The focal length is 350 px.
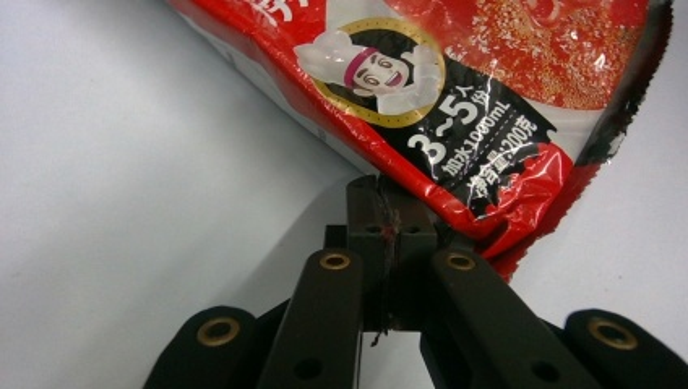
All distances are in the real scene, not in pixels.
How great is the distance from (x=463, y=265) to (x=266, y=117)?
0.082m

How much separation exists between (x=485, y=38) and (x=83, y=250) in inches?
4.92

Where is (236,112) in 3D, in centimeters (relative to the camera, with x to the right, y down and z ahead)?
(-3.7, -2.8, 11.9)

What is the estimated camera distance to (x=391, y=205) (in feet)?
0.256

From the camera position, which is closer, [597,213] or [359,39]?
[359,39]

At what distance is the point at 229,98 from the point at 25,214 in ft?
0.221

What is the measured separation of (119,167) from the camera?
0.349 feet

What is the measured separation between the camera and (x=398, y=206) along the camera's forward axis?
78mm

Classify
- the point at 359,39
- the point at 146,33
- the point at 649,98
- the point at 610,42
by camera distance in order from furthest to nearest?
1. the point at 649,98
2. the point at 146,33
3. the point at 610,42
4. the point at 359,39

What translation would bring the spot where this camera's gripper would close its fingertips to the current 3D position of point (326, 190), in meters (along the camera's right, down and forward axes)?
(-0.015, -0.009, 0.001)

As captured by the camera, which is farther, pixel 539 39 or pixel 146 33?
pixel 146 33

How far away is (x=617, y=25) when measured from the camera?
0.107 m

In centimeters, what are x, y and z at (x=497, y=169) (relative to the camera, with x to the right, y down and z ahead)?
(3.8, -0.6, 8.7)

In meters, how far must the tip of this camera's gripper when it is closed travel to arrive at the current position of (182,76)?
0.082

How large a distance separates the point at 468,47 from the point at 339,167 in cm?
5.2

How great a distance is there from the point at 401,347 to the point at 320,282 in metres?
0.053

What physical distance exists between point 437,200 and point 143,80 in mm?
105

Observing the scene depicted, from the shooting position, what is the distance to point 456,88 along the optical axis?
3.54 inches

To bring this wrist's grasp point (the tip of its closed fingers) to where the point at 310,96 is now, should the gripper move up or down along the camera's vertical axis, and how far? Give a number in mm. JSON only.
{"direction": "up", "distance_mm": 30}

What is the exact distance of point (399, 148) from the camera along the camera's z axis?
8.4cm

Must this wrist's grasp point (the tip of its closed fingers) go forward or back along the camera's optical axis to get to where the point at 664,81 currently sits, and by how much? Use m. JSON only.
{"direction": "forward", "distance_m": 0.045}

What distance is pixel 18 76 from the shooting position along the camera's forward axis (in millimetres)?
112

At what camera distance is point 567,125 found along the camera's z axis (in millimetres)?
92

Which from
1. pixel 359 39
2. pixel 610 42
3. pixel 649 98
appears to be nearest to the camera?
pixel 359 39

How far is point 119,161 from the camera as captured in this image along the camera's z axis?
10.7cm

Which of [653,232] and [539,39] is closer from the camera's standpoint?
[539,39]

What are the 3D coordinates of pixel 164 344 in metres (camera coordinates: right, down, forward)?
(-0.047, 0.039, 0.092)
